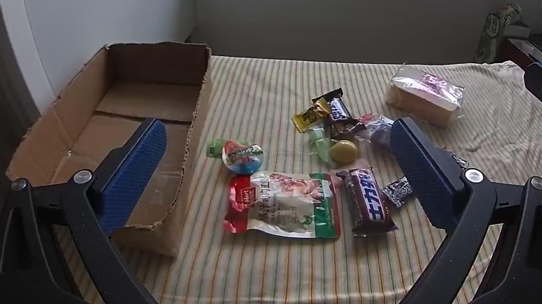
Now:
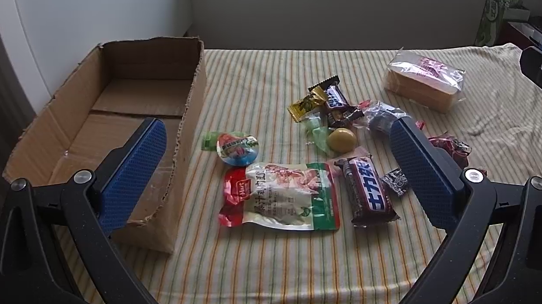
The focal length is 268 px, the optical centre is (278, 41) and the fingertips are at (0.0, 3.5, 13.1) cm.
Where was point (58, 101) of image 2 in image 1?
[63, 102]
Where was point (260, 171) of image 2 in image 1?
[265, 180]
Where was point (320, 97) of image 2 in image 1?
[324, 108]
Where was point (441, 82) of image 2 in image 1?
[441, 98]
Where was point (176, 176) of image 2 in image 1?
[184, 182]
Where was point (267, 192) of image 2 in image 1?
[271, 200]
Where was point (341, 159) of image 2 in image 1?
[343, 170]
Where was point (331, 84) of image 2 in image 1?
[335, 96]
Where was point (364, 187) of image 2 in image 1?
[365, 198]
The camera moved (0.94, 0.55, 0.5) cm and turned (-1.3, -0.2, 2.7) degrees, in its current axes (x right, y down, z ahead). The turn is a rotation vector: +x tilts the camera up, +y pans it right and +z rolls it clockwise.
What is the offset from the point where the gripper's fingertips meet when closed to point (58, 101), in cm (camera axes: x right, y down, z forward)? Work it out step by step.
Same point in image 1: (63, 102)
Lens distortion: too large to triangulate
Depth: about 19.9 cm
Right of the camera: about -22.4 cm
Down from the camera: about 6.2 cm
Offset = (right, down, depth) - fingertips = (-22.4, 6.2, 19.9) - (0.0, 3.5, 13.1) = (-22.4, 2.7, 6.8) cm
Between the fingers? no
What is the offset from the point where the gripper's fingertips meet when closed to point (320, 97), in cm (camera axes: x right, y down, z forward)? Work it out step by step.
Same point in image 1: (324, 108)
Lens distortion: small
With the camera's turn undone = (324, 108) rotated by (1.3, 0.2, -2.7) degrees = (328, 99)
Parallax in x = 328 - 320 = 8 px, too small to triangulate
Depth: about 27.8 cm
Right of the camera: about 4.5 cm
Down from the camera: about 6.0 cm
Offset = (right, down, depth) - fingertips = (4.5, 6.0, 27.8) - (0.0, 3.5, 13.1) = (4.5, 2.5, 14.7) cm
Between the fingers? no
